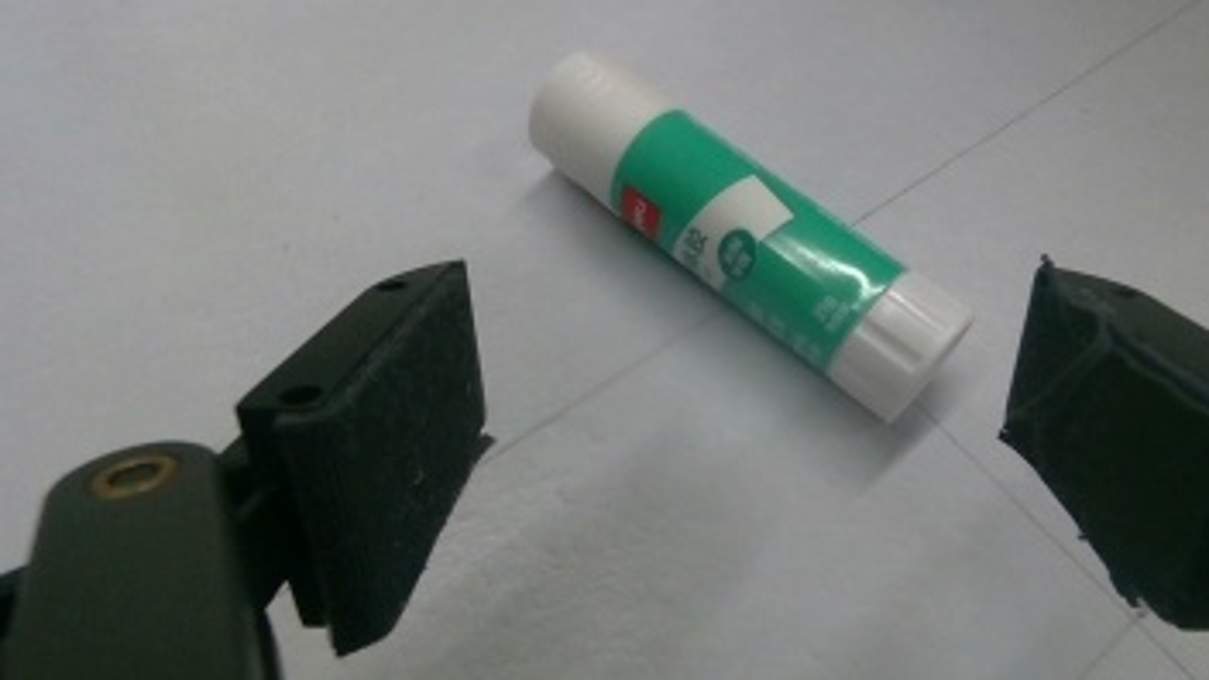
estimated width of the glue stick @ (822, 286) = 2.4 centimeters
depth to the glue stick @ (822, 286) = 13.1 centimeters
